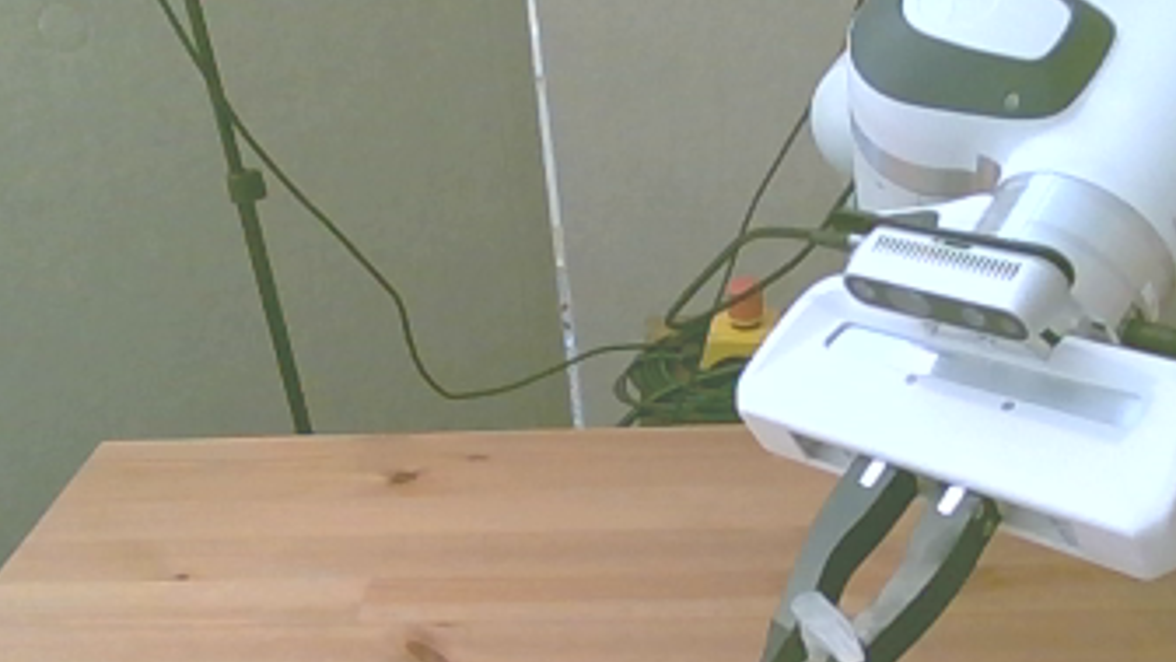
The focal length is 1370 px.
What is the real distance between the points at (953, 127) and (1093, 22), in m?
0.07
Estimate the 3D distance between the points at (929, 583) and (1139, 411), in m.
0.10
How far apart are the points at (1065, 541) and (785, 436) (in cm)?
12.9
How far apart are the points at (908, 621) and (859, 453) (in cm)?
7.6
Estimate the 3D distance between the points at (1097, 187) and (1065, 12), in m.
0.07
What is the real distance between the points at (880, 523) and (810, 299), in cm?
11.1
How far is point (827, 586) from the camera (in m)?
0.52
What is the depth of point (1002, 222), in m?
0.53
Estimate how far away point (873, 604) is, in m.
0.51
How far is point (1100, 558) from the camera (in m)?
0.50
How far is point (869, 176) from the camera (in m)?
0.61
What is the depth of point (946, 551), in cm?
50.6
